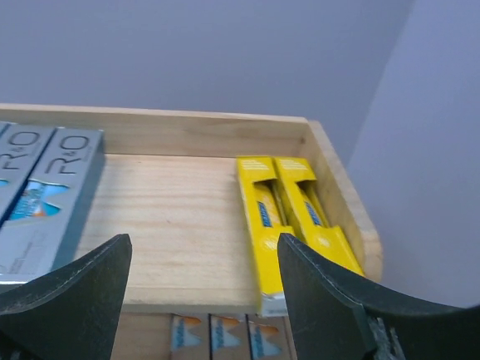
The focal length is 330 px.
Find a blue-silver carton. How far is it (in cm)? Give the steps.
Pixel: (37, 238)
Edges: (17, 202), (79, 237)
Size in pixels = √((79 − 17)² + (237 − 202)²) = 71 px
True size ≈ 5.5 cm
Depth = focal length × true size ÷ size in pixels = 330 × 5.5 ÷ 71 = 25.6 cm
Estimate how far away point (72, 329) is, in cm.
8.9
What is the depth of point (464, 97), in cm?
33.4
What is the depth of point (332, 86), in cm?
47.9
